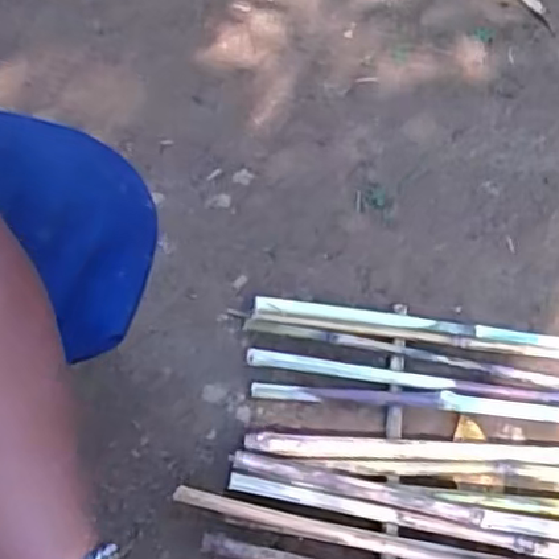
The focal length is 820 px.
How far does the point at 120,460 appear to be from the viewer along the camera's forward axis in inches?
31.60

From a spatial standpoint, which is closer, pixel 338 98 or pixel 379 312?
pixel 379 312

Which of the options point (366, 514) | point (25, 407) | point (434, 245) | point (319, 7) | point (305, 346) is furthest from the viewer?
point (319, 7)

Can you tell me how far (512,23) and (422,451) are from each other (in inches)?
27.66

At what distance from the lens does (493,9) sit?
3.908 ft

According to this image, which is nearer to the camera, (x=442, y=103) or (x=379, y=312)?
(x=379, y=312)

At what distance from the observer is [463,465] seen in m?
0.766

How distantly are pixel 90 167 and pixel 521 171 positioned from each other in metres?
0.609

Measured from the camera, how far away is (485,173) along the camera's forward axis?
100.9 cm

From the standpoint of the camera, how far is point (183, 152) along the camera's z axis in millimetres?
1026

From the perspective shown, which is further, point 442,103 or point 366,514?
point 442,103

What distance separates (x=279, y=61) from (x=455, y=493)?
2.084 feet

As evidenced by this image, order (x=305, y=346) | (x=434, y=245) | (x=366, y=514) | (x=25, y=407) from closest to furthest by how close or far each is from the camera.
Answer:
(x=25, y=407) → (x=366, y=514) → (x=305, y=346) → (x=434, y=245)

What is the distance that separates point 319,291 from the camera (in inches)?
35.27

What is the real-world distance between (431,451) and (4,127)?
1.523 ft

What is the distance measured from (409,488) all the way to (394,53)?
2.099 feet

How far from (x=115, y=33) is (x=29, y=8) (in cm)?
15.0

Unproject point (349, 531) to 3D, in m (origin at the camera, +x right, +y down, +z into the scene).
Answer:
(0.061, 0.218, 0.715)

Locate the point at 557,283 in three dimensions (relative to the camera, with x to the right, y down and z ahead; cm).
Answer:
(31.3, 0.4, 91.7)

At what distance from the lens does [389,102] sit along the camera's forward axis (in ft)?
3.504

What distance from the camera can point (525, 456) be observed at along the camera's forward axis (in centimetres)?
77.2

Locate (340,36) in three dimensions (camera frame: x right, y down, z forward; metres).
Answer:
(0.086, -0.343, 1.151)

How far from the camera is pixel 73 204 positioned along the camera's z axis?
1.857ft
